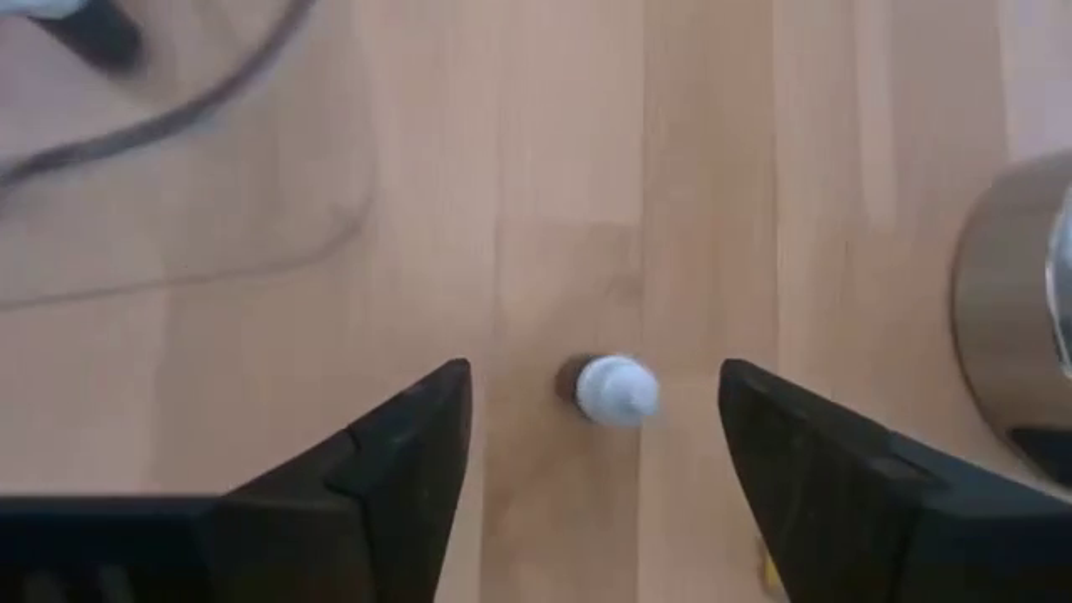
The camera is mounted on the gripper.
Is the white-capped bottle located at (615, 389)'s width under 3.7 cm?

Yes.

